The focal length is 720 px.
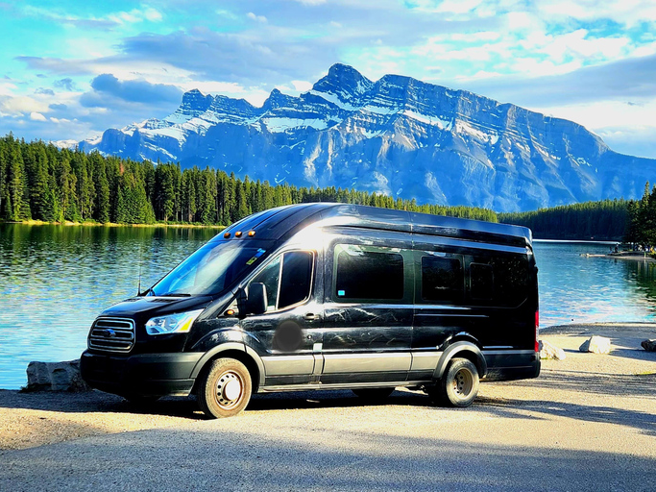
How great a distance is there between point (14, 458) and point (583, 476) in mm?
5974

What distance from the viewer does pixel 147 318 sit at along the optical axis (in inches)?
392

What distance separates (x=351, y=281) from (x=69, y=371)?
18.9ft

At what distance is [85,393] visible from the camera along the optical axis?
13099 mm

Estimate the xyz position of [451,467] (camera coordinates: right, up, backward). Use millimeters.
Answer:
(1327, -2371, -7703)

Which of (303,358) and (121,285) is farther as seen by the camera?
(121,285)

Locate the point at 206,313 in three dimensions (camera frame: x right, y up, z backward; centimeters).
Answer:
(-169, -94, -1006)

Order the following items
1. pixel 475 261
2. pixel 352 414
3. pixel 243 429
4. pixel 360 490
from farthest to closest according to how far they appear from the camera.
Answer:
pixel 475 261, pixel 352 414, pixel 243 429, pixel 360 490

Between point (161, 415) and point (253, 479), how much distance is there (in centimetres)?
402

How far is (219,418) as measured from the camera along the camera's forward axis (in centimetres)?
1009

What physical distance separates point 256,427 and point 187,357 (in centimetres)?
139

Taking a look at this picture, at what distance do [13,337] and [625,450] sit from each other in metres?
23.5

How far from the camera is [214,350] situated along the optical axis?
10.0 metres

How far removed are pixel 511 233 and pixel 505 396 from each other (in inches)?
128

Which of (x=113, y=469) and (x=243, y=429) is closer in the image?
(x=113, y=469)

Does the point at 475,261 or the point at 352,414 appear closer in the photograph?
the point at 352,414

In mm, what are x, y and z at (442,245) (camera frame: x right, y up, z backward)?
(1987, 8, -12514)

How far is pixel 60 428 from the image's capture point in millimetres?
9509

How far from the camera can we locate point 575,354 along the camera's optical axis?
2545cm

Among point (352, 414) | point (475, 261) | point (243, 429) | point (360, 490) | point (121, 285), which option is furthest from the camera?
point (121, 285)

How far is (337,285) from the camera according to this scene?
11.1 metres

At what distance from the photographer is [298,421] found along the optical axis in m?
10.0

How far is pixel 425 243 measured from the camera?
12287 mm
